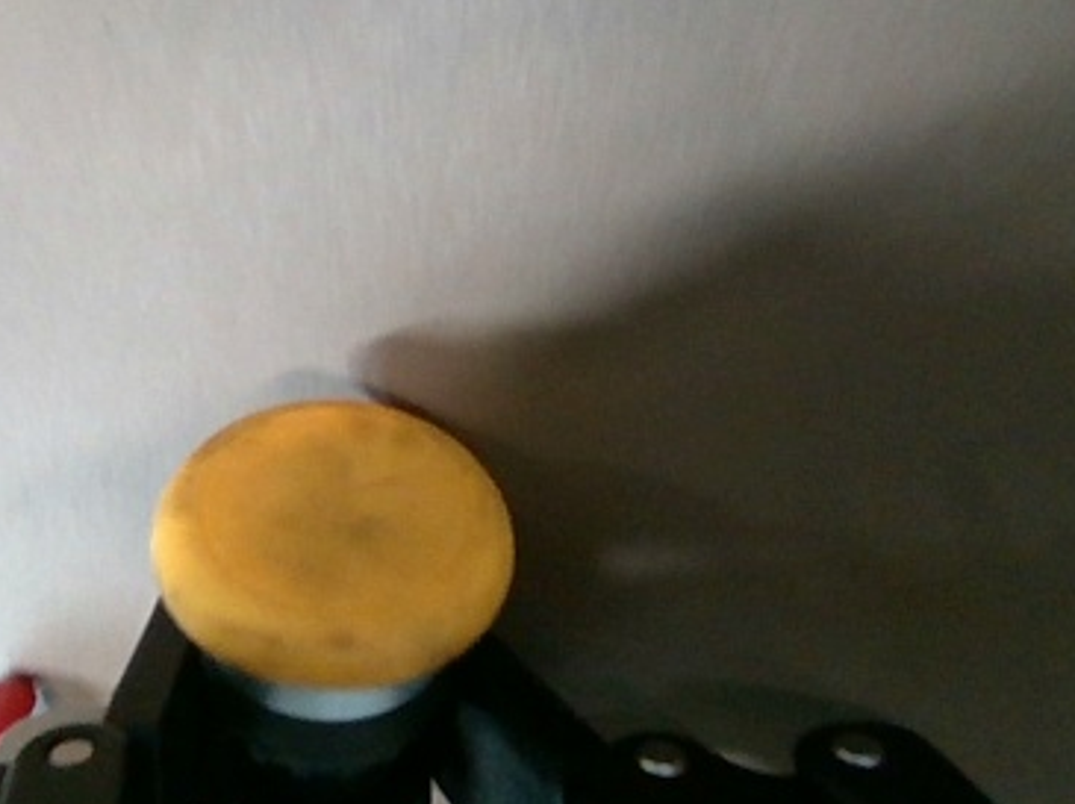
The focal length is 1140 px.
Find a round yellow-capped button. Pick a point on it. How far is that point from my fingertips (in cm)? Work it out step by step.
Where the fingertips would meet: pixel (329, 649), depth ~ 16.4 cm
Round yellow-capped button: pixel (328, 546), depth ~ 11.8 cm
Forward = object depth - fingertip depth = 11.8 - 16.4 = -4.6 cm
Right of the fingertips ~ 0.3 cm
Down from the fingertips ~ -2.7 cm
Distance = sqrt(forward**2 + right**2 + down**2) = sqrt((-4.6)**2 + 0.3**2 + (-2.7)**2) = 5.3 cm
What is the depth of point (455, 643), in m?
0.116
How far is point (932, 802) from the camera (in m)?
0.099
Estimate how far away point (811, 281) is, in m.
0.100
